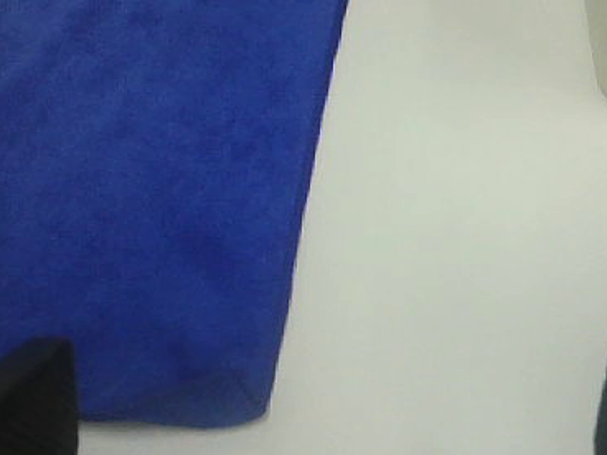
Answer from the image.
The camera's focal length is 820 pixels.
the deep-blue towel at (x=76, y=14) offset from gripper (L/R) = left 13.5 cm
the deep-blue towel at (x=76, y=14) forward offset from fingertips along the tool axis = 35.7 cm
